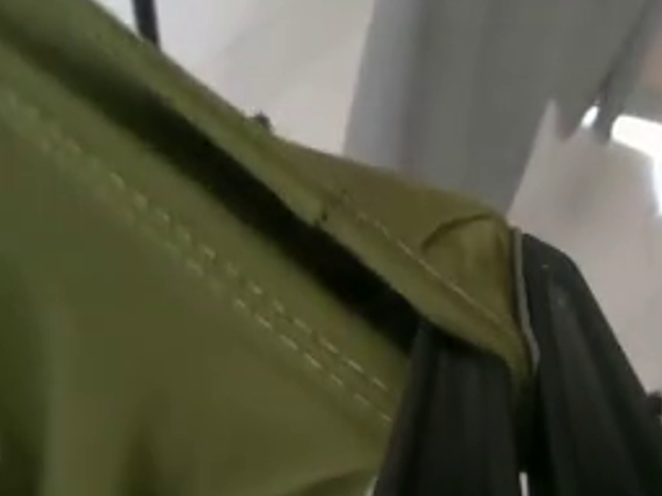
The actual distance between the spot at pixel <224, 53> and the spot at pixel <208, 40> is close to 0.04m.
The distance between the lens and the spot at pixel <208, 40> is 1.45m.
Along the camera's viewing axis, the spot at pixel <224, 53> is 1.43m out.
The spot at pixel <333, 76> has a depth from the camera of 1.43m.
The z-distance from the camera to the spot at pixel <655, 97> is 1.33m.
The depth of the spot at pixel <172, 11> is 1.48m.
